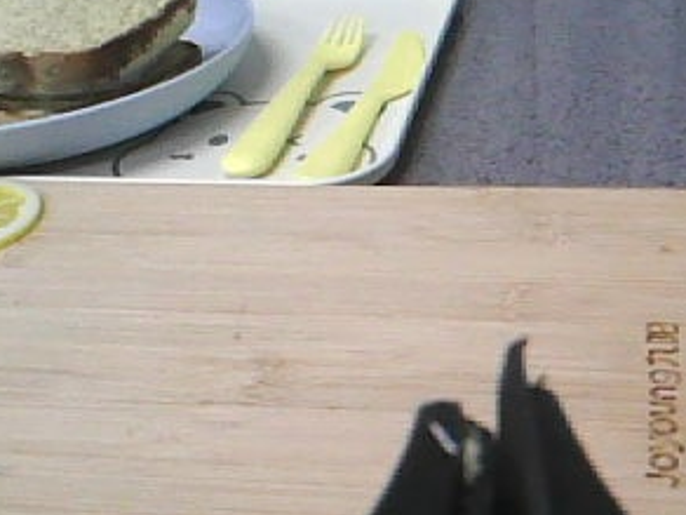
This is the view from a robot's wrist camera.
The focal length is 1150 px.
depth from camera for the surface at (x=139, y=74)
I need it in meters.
0.520
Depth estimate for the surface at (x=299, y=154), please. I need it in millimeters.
510
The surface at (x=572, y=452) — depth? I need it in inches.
3.9
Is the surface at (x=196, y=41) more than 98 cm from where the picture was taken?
No.
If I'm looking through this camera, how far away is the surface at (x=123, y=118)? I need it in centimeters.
50.4
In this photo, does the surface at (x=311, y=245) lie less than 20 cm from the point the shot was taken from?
No.
